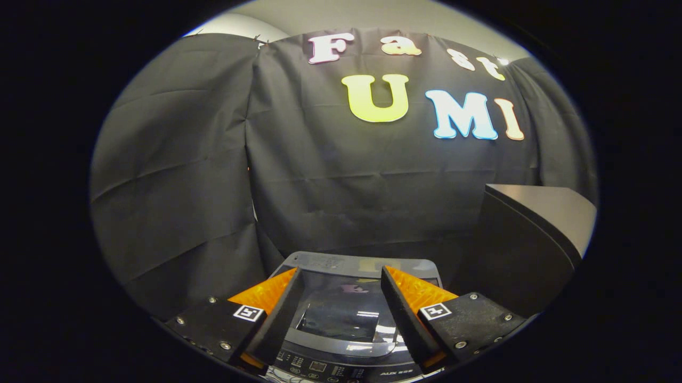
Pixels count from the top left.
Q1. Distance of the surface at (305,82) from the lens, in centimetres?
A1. ~66.2 cm

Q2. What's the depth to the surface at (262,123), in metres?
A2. ~0.658 m

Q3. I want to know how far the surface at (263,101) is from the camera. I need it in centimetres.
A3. ~64.1 cm

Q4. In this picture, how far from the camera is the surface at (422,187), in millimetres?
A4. ~762 mm

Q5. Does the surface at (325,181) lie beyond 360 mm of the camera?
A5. Yes

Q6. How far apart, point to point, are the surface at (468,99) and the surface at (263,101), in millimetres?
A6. ~1026 mm

